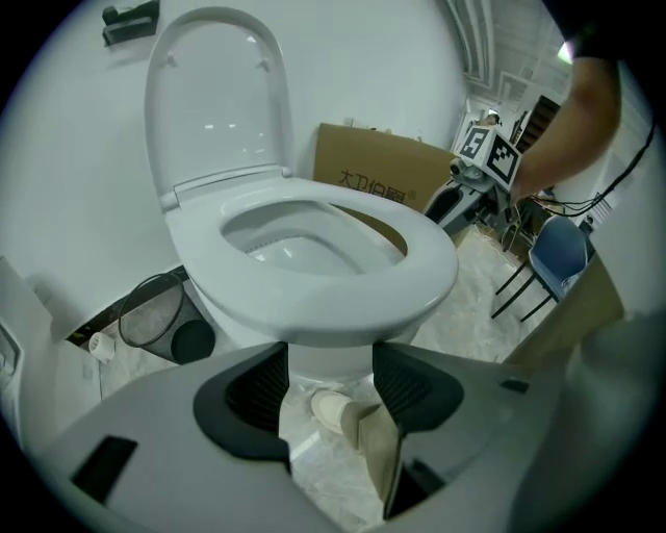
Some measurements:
Nearer to camera: point <199, 318>, or point <385, 165>?
Answer:
Going with point <199, 318>.
Quick one: point <469, 214> or point <383, 171>, which is farther out from the camera?
Answer:
Point <383, 171>, I'd say.
Depth comparison between point <420, 158> and point <449, 309>: which is farther?
Answer:
Point <449, 309> is farther.
Range to point <366, 330>?
Answer:
86 mm from the camera.
Compute the norm of the vector from point <199, 318> to point <420, 158>.
Answer:
Best guess: 957 mm.
How far is point <366, 330> to point <469, 214>?
Answer:
About 233 mm.
